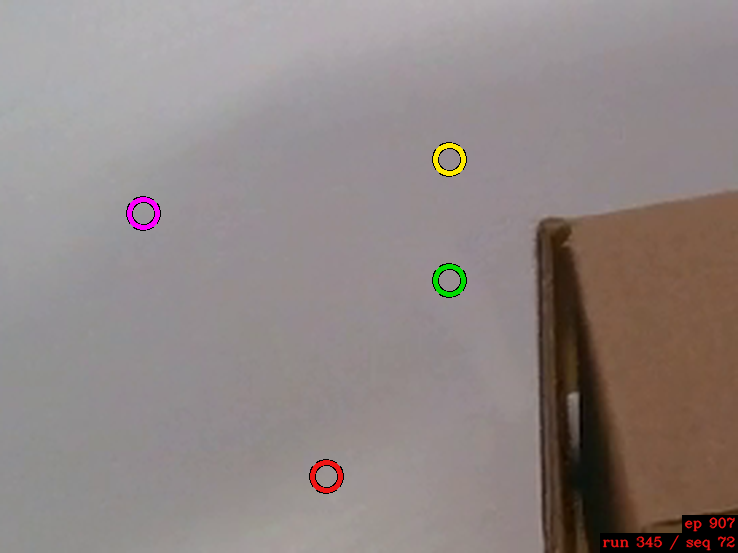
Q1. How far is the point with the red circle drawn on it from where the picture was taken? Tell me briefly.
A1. 19.5 cm or so.

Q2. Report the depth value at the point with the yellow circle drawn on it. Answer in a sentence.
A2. It's about 20.7 cm away.

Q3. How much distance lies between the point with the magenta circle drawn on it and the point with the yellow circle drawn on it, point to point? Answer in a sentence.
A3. My estimate is 5.9 cm.

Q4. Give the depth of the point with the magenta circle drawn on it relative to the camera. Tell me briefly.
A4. Looks like 20.9 cm.

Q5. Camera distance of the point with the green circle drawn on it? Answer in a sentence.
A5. The depth is 20.1 cm.

